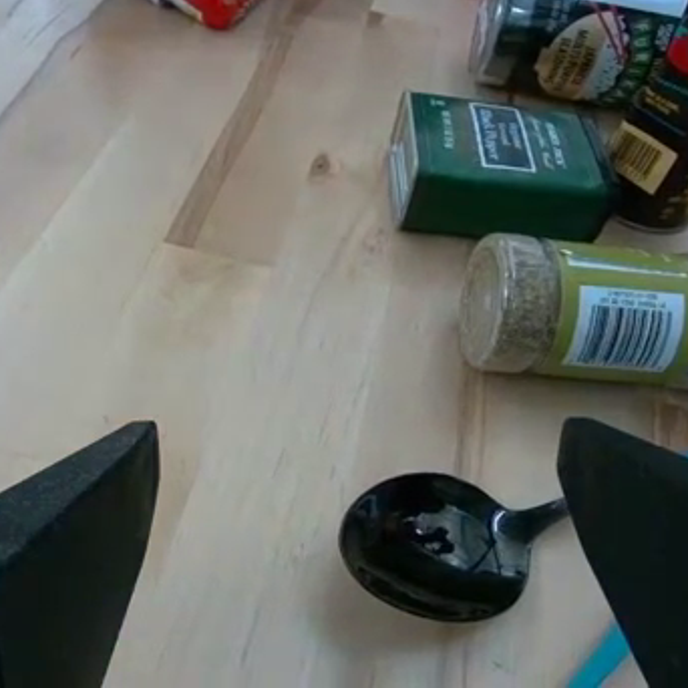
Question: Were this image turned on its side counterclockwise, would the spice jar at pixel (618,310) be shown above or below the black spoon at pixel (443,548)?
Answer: above

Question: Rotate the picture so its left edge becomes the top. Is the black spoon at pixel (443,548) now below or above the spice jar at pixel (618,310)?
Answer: above

